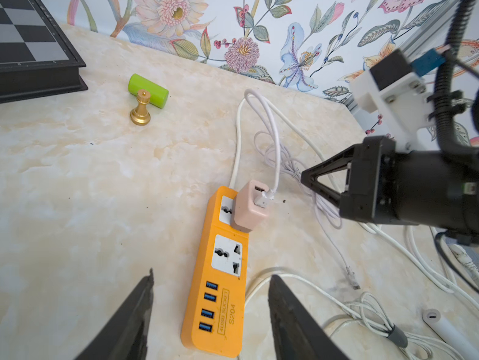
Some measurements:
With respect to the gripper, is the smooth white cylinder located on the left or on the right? right
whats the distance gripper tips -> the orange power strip approx. 114 millimeters
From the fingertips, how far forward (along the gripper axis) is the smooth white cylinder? approx. 112 millimeters
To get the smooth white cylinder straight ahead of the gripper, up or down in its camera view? down
